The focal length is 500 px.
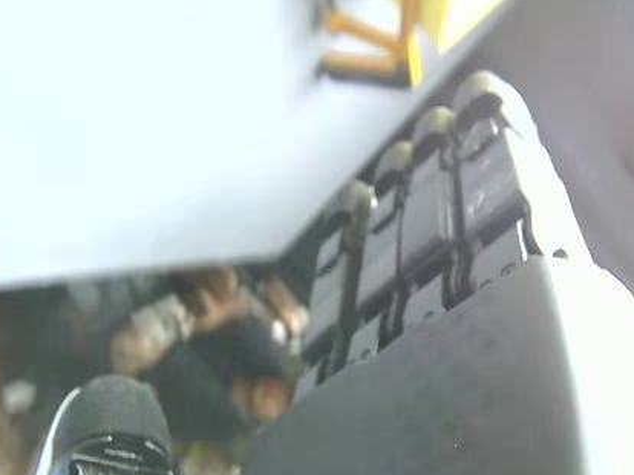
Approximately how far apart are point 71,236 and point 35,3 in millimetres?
190

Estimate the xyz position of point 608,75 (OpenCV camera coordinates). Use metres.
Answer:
(0.402, -0.223, 0.674)

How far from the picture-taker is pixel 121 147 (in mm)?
370

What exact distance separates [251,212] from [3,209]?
0.332 m

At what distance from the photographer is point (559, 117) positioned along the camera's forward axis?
0.761 meters

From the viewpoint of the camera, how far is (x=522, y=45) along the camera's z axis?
745 millimetres

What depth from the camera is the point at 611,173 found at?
0.730 metres

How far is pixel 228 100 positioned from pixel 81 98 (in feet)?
0.437

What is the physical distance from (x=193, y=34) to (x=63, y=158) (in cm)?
11.4

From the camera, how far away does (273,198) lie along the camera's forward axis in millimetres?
657

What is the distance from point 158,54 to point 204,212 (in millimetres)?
227

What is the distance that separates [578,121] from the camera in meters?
0.747

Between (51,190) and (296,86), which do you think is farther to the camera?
(296,86)

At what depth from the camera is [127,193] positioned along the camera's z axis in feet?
1.357

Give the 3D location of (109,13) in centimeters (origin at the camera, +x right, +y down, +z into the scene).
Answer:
(-10.9, -11.8, 28.5)

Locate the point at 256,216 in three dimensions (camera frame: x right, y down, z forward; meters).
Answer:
(-0.077, -0.026, 0.660)

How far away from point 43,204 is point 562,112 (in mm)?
709

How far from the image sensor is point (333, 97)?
564 mm

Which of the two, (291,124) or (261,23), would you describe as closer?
(261,23)

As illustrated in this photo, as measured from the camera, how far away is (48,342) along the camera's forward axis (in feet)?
4.764

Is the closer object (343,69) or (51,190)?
(51,190)
